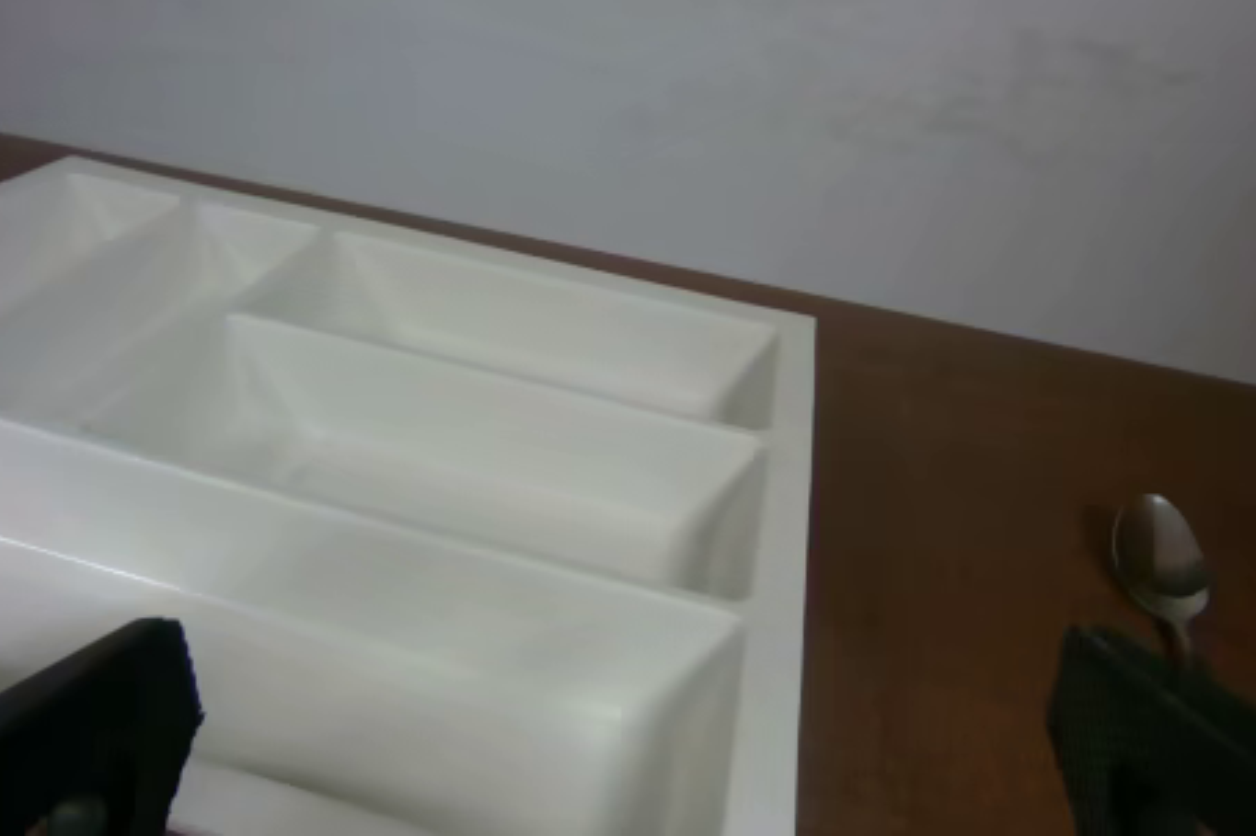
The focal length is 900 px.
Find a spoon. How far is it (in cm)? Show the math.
Pixel: (1158, 558)
Edges: (1132, 598), (1201, 563)
Span in the image = √((1201 − 1132)² + (598 − 563)²) = 77 px
Actual span ≈ 3.4 cm
Depth = focal length × actual span / span in the image = 900 × 3.4 / 77 = 39.7 cm
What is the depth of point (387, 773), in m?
0.271
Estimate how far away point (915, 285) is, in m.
0.605
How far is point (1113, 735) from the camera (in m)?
0.083
